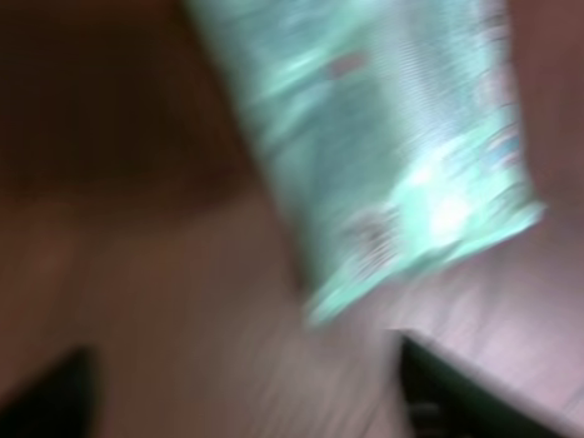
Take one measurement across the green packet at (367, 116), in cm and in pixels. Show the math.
Physical span ≈ 9.7 cm
Edge pixels: (257, 160), (505, 62)
Span in pixels = √((505 − 257)² + (160 − 62)²) = 267 px
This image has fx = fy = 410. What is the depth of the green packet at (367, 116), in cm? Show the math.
Depth = focal length × physical span / span in pixels = 410 × 9.7 / 267 = 14.9 cm
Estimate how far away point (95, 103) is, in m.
0.153
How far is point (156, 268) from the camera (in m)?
0.165
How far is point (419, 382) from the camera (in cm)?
7.6
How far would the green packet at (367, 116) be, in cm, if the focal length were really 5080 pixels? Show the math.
Depth = focal length × physical span / span in pixels = 5080 × 9.7 / 267 = 184.6 cm
